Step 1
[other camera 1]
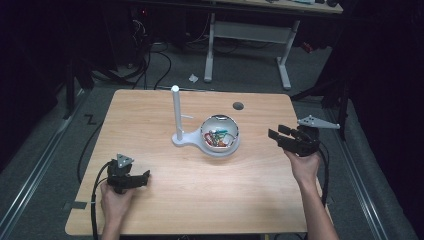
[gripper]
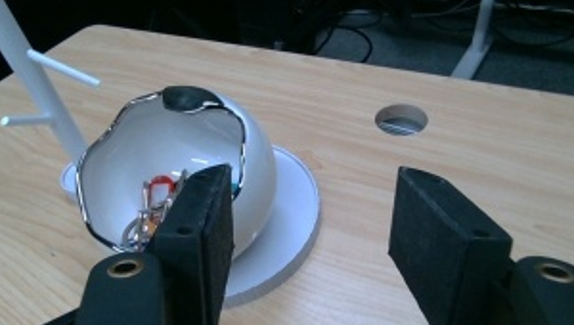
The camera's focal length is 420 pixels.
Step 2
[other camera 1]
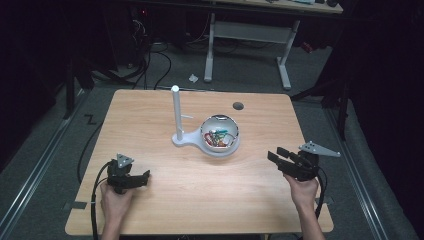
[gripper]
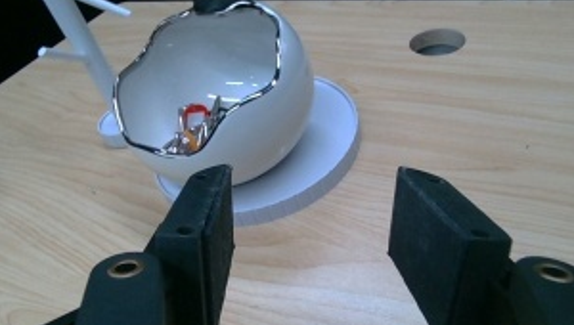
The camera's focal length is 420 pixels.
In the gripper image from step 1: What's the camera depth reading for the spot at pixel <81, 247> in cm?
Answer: 34.3
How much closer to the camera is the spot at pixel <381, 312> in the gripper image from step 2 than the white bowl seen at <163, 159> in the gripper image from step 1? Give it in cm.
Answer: 11.4
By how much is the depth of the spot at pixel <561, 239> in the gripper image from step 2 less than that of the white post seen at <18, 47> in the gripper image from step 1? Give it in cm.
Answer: 7.4
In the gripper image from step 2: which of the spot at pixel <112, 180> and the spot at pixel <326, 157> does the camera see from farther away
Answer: spot at pixel <112, 180>
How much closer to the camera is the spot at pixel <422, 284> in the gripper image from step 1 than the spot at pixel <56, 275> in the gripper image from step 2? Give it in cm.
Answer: 20.0
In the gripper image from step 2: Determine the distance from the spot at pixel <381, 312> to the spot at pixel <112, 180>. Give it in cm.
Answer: 25.3
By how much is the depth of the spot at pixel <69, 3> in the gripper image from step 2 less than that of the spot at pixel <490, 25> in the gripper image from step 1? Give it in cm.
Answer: 131.7
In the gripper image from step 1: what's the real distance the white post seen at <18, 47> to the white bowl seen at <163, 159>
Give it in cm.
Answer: 13.1
